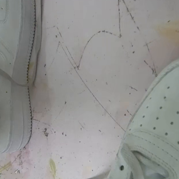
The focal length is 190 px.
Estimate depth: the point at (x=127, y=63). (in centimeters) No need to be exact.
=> 23 centimeters.
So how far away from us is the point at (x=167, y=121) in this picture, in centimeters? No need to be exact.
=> 13 centimeters.
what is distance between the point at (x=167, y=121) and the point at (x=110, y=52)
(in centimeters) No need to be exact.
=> 13 centimeters.
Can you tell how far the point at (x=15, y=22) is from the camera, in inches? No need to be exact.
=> 12 inches.
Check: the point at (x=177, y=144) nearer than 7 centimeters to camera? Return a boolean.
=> False
